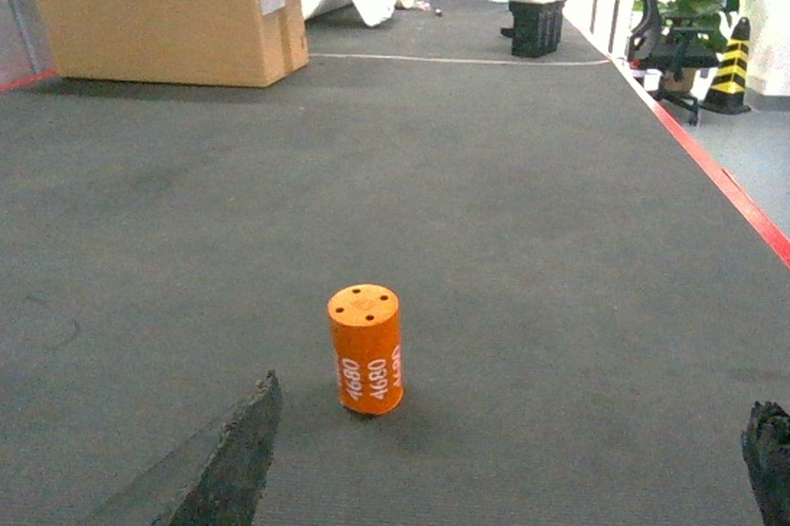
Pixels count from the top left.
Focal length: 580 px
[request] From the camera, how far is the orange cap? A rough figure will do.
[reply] 36 cm
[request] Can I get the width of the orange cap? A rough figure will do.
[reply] 4 cm
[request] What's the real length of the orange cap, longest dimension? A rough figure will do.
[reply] 9 cm
